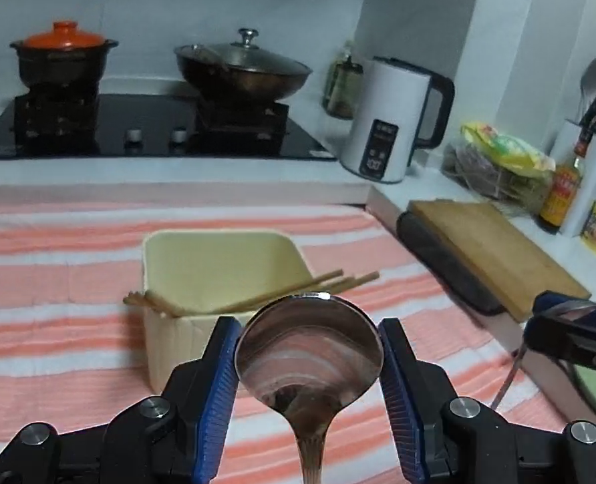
As the crow flies, the surface at <260, 146> to the surface at <31, 227> is 49 cm.
Seen from the camera, the surface at <163, 436> lies at a depth of 7 cm.
Looking through the camera, the surface at <329, 434> is about 39 cm away.
Between the surface at <47, 178> and the surface at <260, 146>, the lens is nearest to the surface at <47, 178>.
